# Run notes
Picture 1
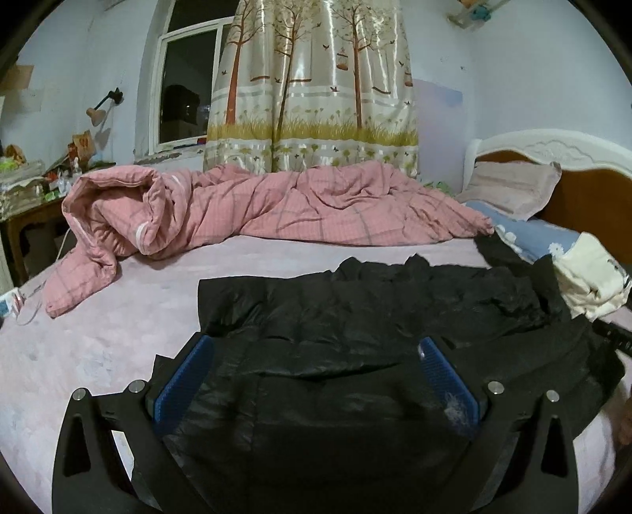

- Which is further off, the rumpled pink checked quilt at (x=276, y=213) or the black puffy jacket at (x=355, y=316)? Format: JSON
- {"answer": "rumpled pink checked quilt"}
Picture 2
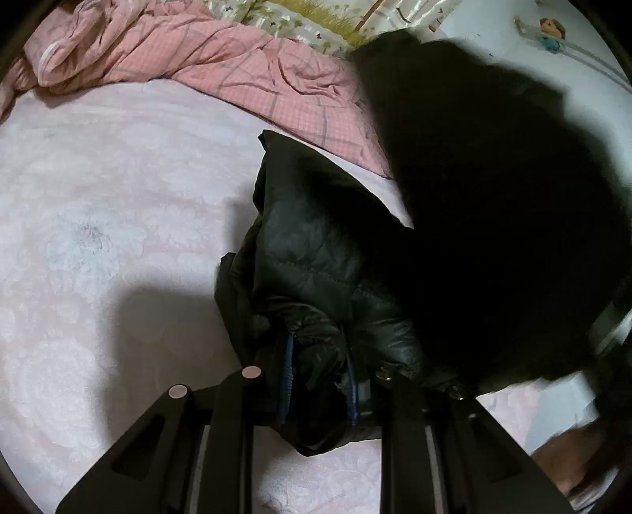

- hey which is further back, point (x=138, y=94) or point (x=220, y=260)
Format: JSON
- {"answer": "point (x=138, y=94)"}
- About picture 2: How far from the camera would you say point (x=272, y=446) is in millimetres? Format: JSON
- {"answer_mm": 114}
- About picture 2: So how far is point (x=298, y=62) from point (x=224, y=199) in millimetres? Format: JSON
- {"answer_mm": 540}
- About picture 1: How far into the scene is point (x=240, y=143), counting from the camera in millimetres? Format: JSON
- {"answer_mm": 1092}
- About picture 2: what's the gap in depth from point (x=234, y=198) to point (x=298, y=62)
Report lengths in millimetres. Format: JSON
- {"answer_mm": 245}
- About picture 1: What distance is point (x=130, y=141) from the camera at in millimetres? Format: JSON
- {"answer_mm": 1119}
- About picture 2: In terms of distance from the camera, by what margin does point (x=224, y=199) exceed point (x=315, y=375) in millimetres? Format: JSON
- {"answer_mm": 133}
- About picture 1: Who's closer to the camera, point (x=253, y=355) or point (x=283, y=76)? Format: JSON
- {"answer": "point (x=253, y=355)"}
